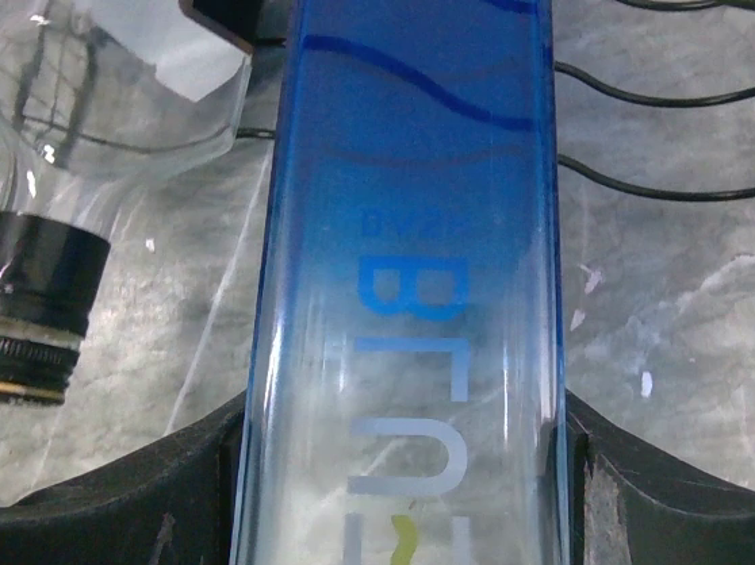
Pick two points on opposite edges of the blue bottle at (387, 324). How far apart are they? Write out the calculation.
Actual size ≈ 5.7 cm
Endpoints: (257, 324), (559, 324)
Size in the image = 559 − 257 = 302 px
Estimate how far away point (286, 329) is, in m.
0.11
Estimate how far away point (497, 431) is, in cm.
10.5
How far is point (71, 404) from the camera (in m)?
0.21
